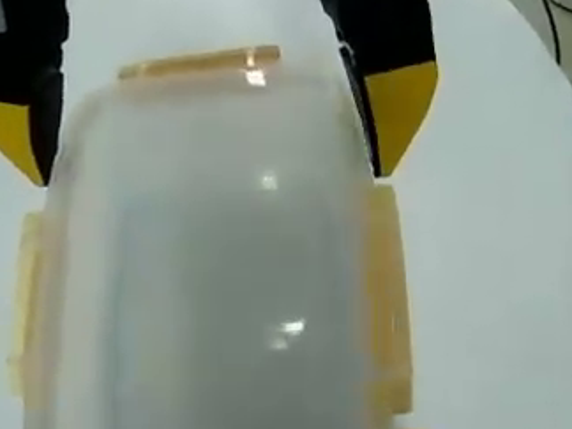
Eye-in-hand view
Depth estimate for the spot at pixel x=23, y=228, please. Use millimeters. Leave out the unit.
182
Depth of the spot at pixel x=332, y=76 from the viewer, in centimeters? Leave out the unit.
21.8
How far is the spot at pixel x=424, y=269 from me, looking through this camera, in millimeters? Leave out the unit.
172
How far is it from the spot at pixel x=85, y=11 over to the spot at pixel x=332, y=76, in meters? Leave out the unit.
0.230
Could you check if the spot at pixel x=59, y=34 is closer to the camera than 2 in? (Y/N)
N
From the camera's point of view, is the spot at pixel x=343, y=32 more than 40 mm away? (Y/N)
Y
